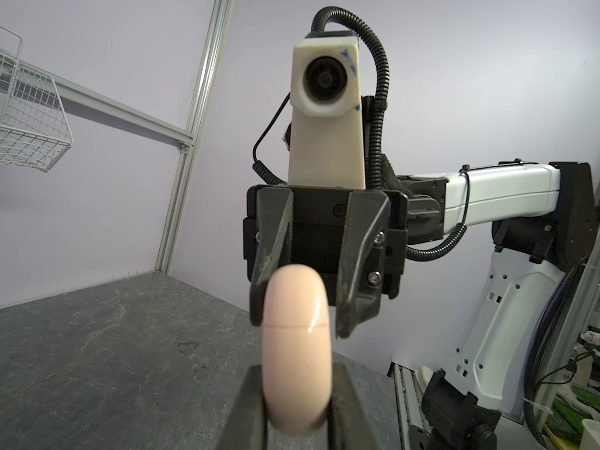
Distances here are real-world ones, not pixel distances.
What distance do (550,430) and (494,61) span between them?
779 mm

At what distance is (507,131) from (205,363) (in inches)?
31.39

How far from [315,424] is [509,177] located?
0.367 meters

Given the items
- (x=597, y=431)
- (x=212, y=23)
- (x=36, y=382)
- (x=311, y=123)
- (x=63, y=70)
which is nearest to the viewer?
(x=311, y=123)

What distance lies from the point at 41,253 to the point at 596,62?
3.977 ft

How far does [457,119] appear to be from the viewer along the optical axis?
27.06 inches

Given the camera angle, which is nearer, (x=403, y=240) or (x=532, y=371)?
(x=403, y=240)

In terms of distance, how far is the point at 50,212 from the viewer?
21.48 inches

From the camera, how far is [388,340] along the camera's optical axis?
0.750 m

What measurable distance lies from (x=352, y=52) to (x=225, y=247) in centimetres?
77.2

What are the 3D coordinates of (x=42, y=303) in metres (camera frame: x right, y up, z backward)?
(-0.498, -0.141, -0.529)

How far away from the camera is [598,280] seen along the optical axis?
59.9 centimetres

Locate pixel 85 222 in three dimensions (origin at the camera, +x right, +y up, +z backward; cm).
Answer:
(-48.5, 0.7, -61.8)

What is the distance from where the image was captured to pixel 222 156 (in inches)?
33.22

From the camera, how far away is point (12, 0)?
403mm

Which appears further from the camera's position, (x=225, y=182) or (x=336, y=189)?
(x=225, y=182)

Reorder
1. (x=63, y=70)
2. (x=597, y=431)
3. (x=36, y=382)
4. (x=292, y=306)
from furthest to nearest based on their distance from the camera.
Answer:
(x=597, y=431) > (x=63, y=70) > (x=36, y=382) > (x=292, y=306)

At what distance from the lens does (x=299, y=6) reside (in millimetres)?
772

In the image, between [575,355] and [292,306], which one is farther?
[575,355]

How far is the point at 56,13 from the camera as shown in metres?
0.458

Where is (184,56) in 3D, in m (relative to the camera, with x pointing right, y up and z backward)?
(-0.313, 0.428, -0.750)

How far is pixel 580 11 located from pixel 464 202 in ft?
2.200

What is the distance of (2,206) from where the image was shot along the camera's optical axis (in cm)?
47.2
